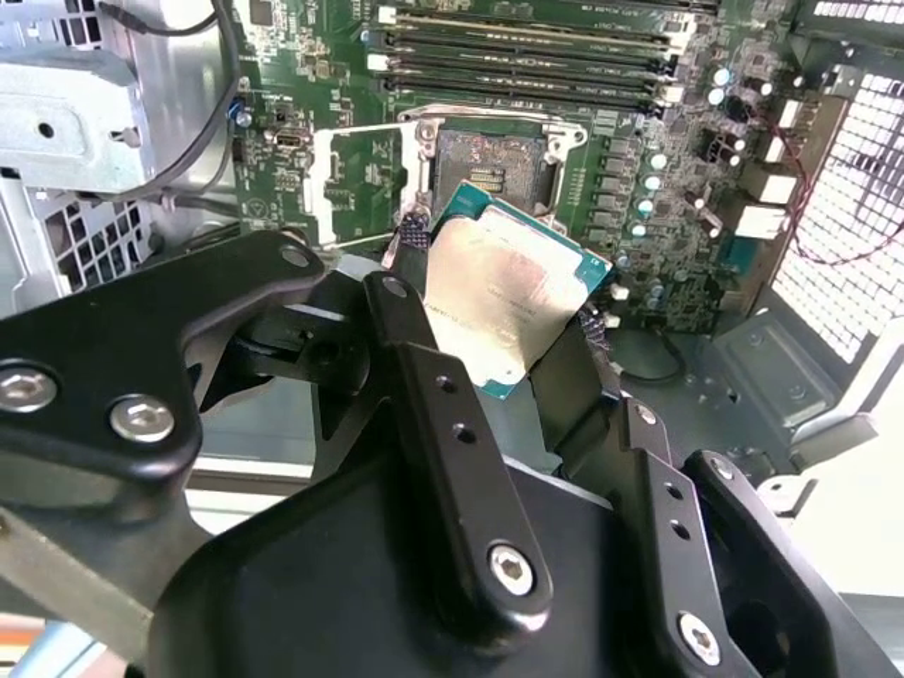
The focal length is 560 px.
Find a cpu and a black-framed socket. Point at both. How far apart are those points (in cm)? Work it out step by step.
Cpu: pixel (512, 302), depth ≈ 14.7 cm
Black-framed socket: pixel (488, 175), depth ≈ 31.5 cm
Gap in the image plane ≈ 8.2 cm
Depth gap = 31.5 - 14.7 = 16.8 cm
Total distance = √(gap in the image plane² + depth gap²) = √(8.2² + 16.8²) = 18.7 cm
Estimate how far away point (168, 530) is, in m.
0.064
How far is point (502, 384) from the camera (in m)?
0.158
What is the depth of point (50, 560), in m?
0.059
